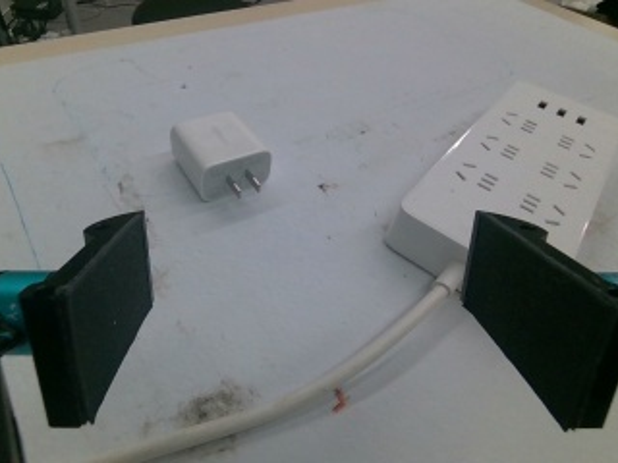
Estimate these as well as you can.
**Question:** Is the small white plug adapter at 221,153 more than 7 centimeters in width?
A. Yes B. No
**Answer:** B

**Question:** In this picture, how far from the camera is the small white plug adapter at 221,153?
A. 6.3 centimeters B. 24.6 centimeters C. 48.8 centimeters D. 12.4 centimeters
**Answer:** B

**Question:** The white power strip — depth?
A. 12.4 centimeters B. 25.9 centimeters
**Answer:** B

